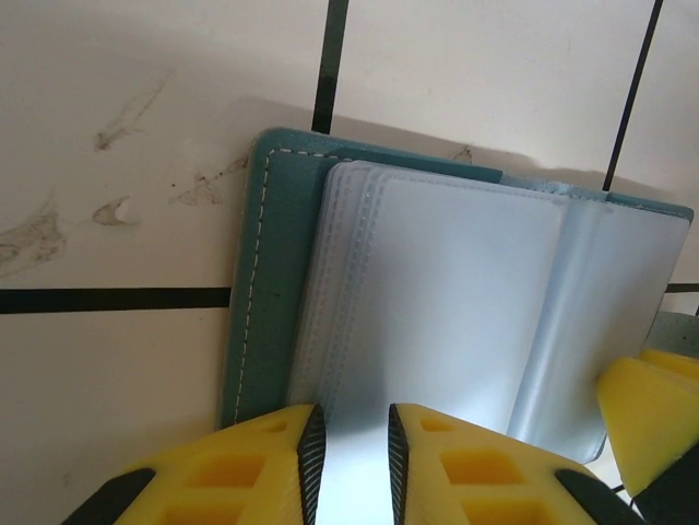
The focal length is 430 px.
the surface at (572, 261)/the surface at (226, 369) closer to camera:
The surface at (226, 369).
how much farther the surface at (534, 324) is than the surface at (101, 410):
1.4 inches.
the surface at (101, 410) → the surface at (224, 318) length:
1.0 inches.
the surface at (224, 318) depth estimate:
3.2 inches.
